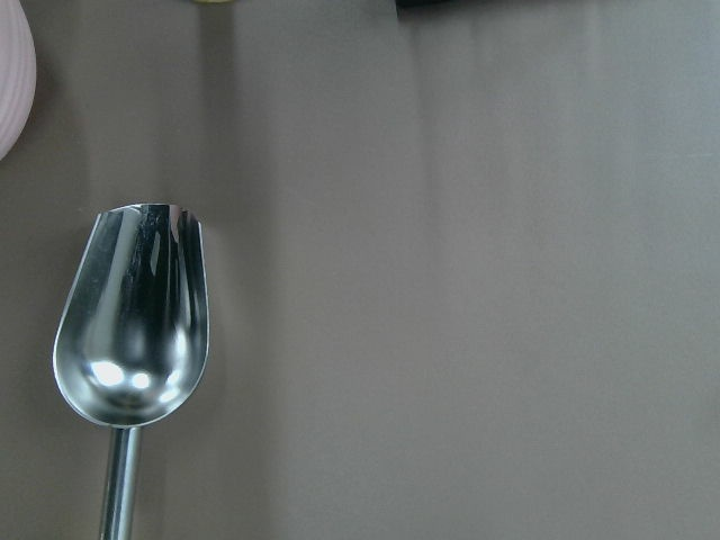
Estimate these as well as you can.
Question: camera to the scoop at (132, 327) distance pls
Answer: approximately 13.0 in

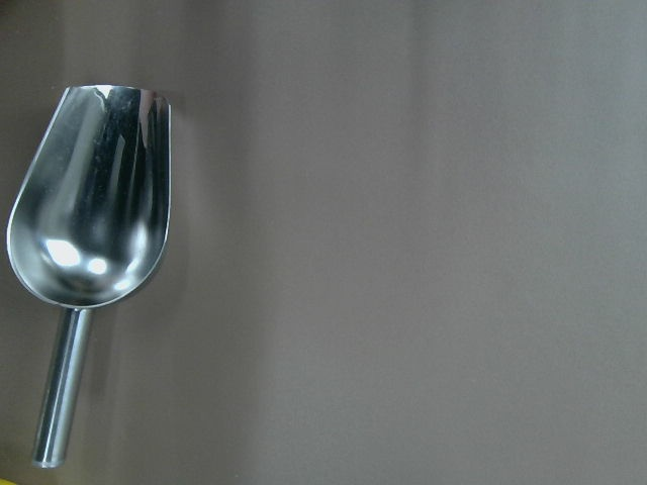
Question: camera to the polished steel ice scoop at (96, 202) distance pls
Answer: approximately 11.3 in

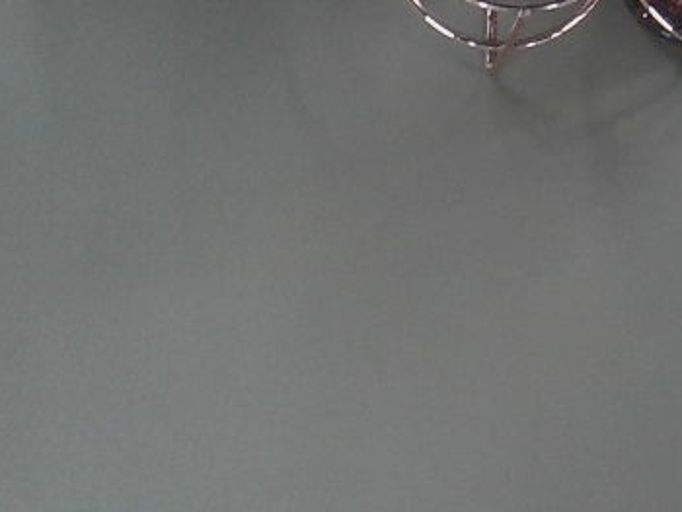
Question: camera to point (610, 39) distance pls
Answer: approximately 14.8 in

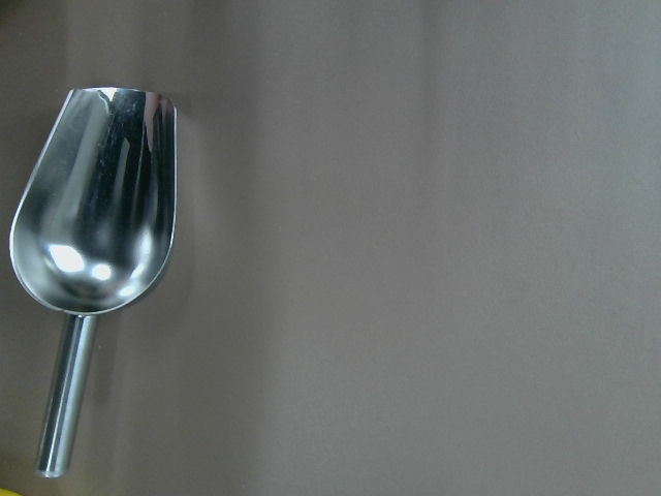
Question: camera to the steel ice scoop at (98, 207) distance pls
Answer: approximately 11.3 in

